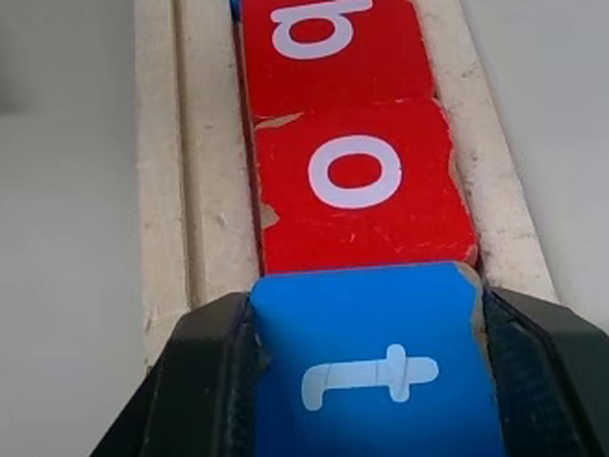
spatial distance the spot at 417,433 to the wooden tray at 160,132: 2.8 inches
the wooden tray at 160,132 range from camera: 5.1 inches
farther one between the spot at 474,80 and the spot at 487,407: the spot at 474,80
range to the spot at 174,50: 5.4 inches
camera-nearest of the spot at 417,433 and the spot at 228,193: the spot at 417,433
